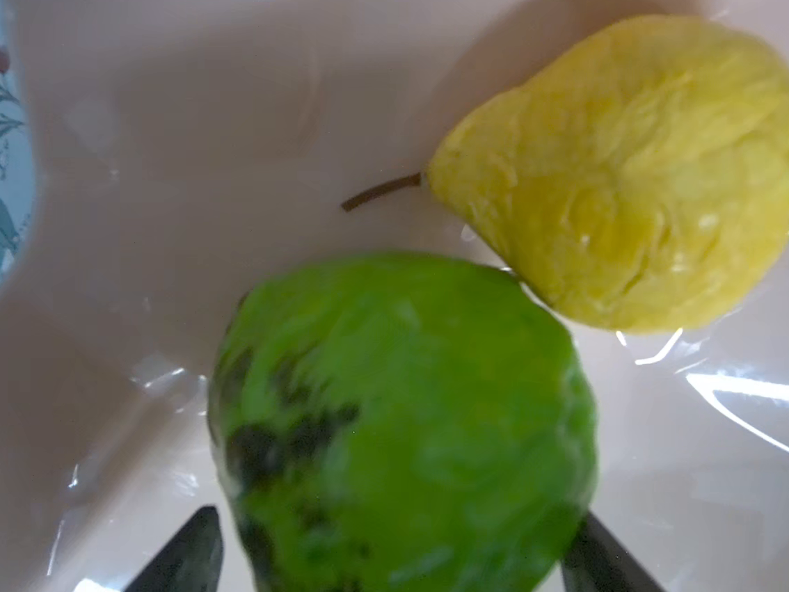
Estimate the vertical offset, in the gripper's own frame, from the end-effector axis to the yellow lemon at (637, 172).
6.5 cm up
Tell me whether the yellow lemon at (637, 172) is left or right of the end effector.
Right
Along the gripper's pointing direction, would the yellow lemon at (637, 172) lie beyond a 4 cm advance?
No
